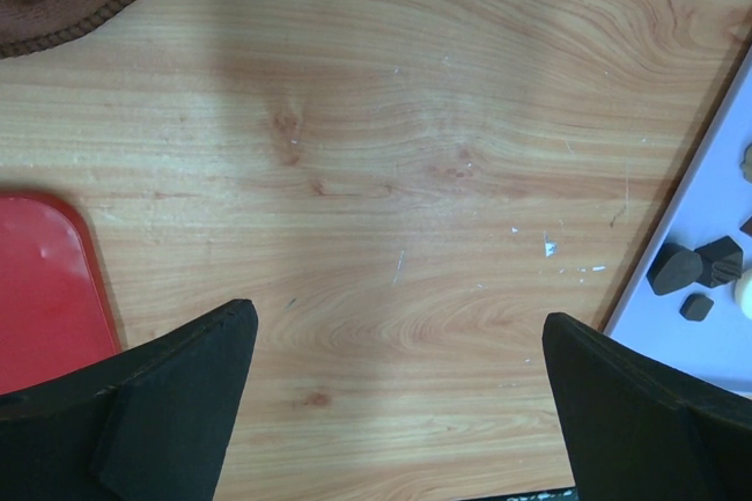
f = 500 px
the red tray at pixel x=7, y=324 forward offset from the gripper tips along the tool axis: 4.8 cm
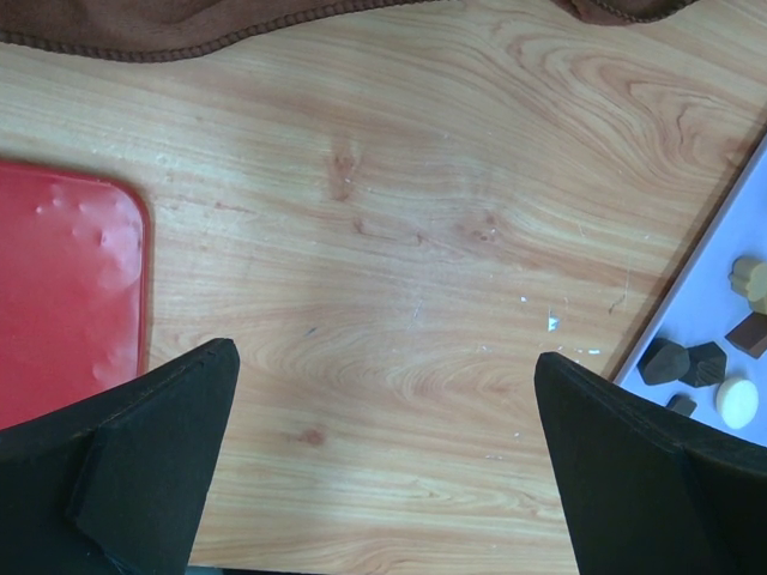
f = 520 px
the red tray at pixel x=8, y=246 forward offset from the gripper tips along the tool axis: 10.3 cm
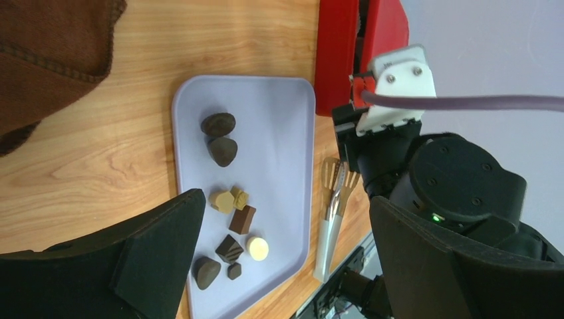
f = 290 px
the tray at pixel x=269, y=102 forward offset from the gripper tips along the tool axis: 21.1 cm
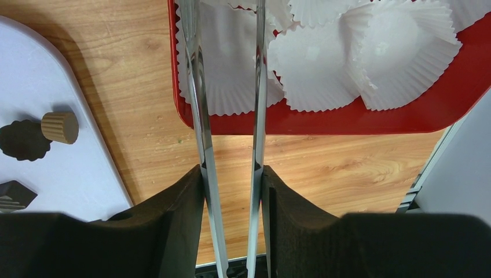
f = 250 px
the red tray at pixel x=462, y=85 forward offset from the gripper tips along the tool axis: 4.8 cm
